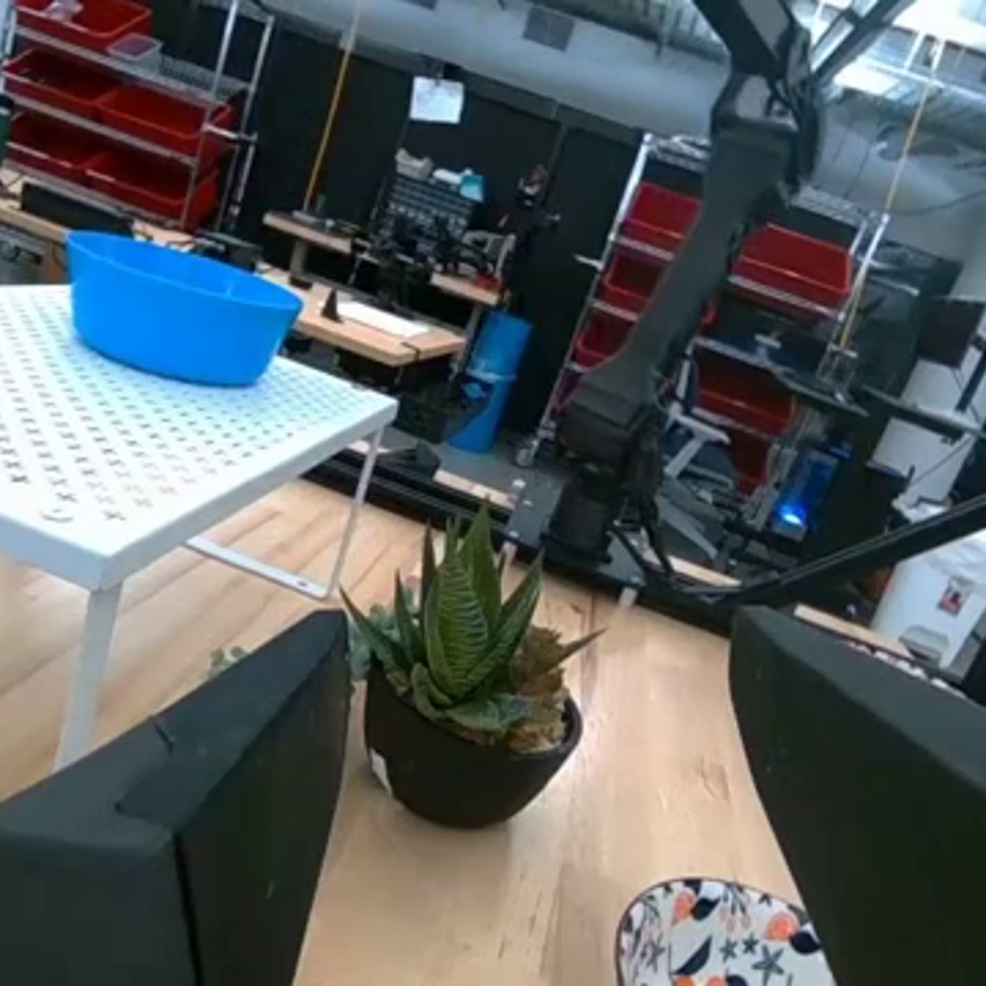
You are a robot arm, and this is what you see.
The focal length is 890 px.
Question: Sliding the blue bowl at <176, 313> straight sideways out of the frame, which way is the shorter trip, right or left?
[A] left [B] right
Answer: A

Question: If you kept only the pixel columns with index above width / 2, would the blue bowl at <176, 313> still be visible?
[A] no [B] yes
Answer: A

